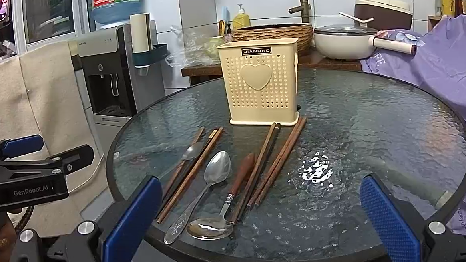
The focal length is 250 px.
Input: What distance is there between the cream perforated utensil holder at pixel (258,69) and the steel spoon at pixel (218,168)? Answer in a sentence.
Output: Measured point to point, the cream perforated utensil holder at pixel (258,69) and the steel spoon at pixel (218,168) are 7.6in apart.
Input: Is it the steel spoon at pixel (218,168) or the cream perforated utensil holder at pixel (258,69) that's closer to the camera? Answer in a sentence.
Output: Weighing the steel spoon at pixel (218,168) against the cream perforated utensil holder at pixel (258,69) for camera distance, the nearer is the steel spoon.
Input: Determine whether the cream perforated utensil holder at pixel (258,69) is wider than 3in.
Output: yes
